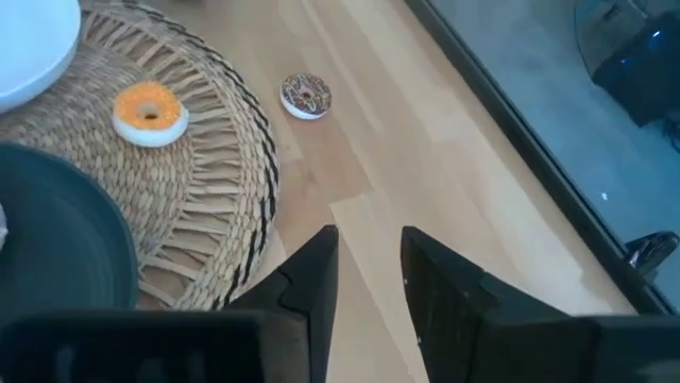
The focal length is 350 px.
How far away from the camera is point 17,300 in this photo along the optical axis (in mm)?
189

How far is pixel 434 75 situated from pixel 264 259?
0.984ft

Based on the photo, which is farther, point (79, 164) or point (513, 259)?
point (513, 259)

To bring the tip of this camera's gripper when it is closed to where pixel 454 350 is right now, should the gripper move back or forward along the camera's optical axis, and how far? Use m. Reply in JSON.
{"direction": "back", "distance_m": 0.038}

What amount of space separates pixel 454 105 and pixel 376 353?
0.282m

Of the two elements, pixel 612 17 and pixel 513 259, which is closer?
pixel 513 259

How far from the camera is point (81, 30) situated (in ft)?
0.963

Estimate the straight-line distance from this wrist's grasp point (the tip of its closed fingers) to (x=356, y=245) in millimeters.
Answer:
168

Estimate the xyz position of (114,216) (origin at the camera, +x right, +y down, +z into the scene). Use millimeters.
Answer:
(-131, 15, 197)

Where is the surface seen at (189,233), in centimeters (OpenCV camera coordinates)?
(-10.5, 3.0, 23.8)

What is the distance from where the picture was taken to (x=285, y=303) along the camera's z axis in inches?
2.41

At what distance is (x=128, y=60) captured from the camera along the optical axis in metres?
0.292

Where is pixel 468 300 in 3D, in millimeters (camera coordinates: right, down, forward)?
(24, 21, 65)

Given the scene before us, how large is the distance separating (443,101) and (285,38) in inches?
7.41

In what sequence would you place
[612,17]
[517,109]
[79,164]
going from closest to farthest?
[79,164] < [517,109] < [612,17]

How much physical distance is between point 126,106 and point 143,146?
3.0cm

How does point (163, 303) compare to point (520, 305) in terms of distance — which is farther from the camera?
point (163, 303)

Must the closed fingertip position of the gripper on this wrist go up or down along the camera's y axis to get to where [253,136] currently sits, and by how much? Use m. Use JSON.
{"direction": "up", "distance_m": 0.064}

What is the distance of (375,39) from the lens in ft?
1.360

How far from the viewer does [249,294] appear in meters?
0.064

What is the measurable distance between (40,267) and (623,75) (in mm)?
3099

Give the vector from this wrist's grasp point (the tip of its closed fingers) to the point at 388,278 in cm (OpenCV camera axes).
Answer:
(2.6, 5.0, 16.0)

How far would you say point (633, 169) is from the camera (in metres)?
1.964

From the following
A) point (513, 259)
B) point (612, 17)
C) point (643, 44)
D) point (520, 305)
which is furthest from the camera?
point (612, 17)

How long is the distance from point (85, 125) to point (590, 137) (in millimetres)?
2404

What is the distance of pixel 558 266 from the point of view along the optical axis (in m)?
0.324

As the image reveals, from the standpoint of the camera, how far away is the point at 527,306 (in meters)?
0.061
